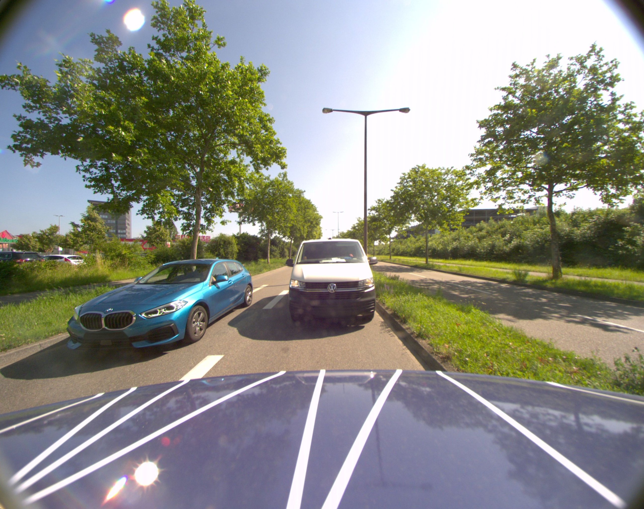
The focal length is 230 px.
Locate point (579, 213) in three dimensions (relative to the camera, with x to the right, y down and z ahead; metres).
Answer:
(25.91, -4.44, 22.89)

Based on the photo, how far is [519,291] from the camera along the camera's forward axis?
10.0 m

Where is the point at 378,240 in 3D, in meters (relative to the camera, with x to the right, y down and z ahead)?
(13.13, -3.83, 53.89)

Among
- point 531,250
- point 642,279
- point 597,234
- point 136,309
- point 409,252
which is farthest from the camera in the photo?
point 409,252

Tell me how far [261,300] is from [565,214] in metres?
37.6

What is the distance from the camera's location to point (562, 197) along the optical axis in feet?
43.0

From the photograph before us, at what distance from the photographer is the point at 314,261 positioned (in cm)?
645

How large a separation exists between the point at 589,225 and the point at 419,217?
573 inches

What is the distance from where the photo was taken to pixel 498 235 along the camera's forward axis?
34503 millimetres

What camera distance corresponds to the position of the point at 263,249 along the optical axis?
156 feet

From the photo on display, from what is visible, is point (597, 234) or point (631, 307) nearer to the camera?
point (631, 307)

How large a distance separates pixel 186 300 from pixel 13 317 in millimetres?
4787

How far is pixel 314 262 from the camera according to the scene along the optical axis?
6450mm

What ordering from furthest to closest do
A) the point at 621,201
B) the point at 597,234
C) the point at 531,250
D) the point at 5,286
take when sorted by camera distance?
1. the point at 531,250
2. the point at 597,234
3. the point at 621,201
4. the point at 5,286

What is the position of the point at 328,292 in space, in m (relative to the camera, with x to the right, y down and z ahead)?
(0.11, 0.68, 4.37)

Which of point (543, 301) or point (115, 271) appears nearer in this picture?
point (543, 301)

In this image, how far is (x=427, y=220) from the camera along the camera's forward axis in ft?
76.9

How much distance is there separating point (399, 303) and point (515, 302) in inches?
193

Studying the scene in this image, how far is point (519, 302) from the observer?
25.7 ft

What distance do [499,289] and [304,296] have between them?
1058 cm

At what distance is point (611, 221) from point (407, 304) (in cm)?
2727

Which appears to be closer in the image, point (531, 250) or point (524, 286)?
point (524, 286)

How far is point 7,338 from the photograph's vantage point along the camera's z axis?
4.14 metres
